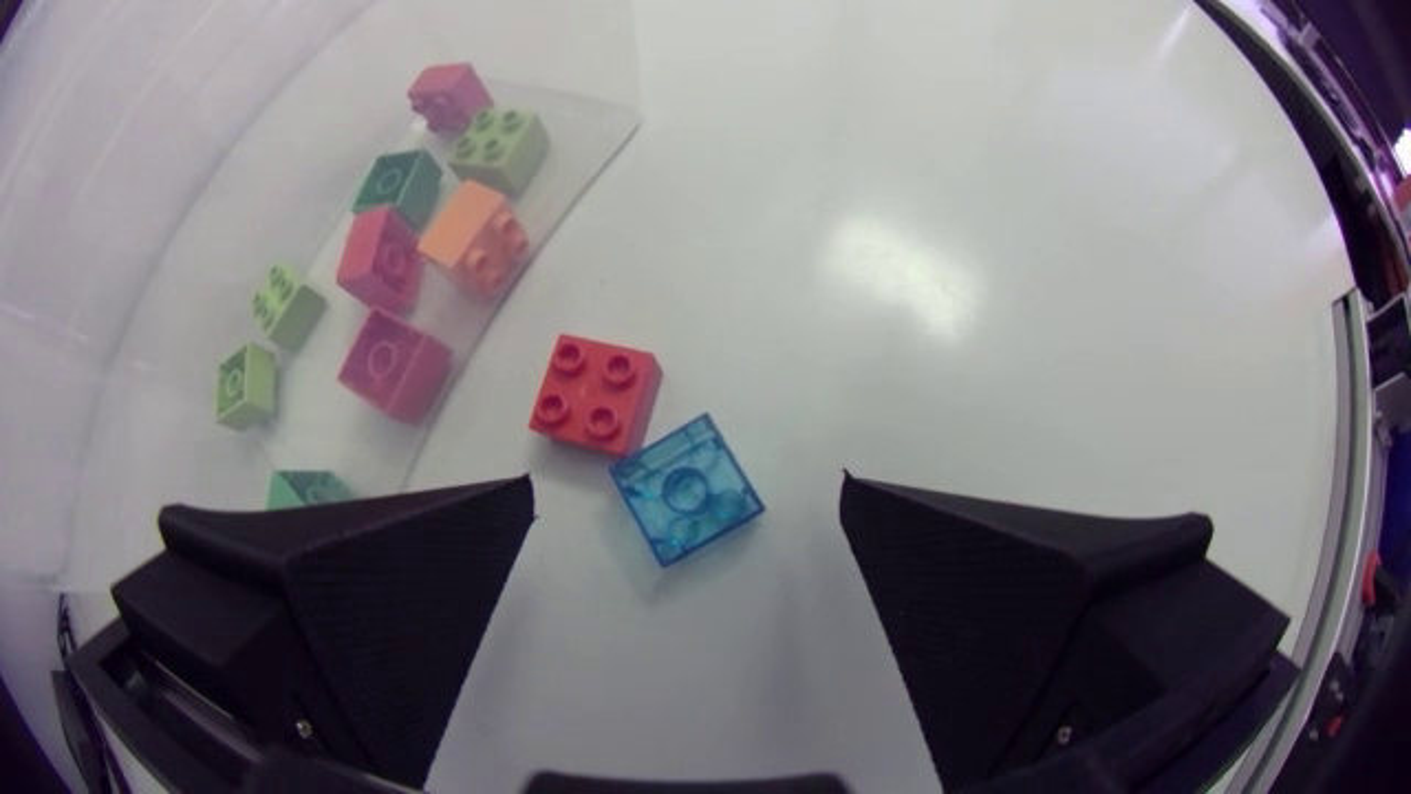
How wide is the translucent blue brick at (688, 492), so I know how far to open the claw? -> 3.1 cm
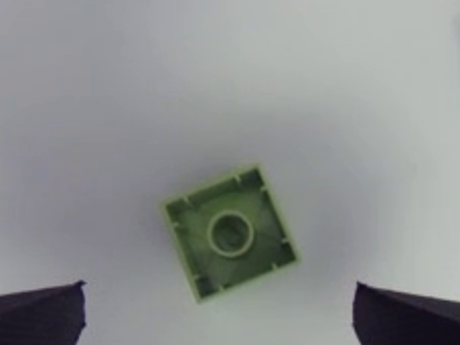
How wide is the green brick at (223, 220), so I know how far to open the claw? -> 3.1 cm
